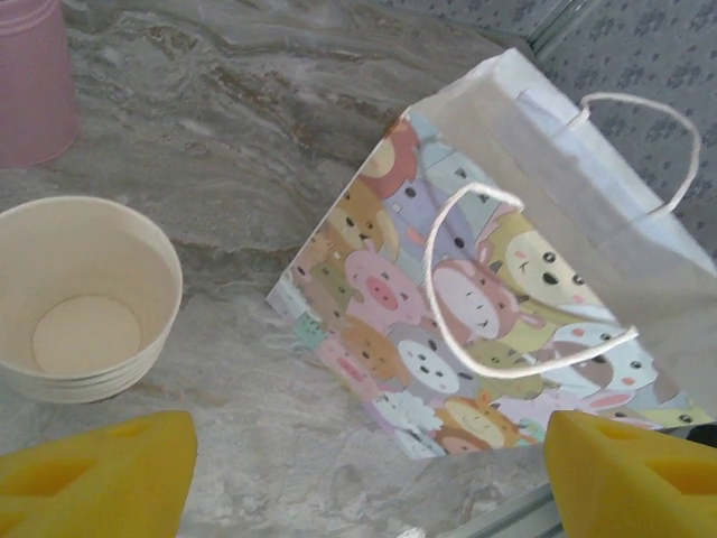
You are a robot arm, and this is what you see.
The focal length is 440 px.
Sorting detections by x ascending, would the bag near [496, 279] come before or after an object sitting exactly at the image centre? after
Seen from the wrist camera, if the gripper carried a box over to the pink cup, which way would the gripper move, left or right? left
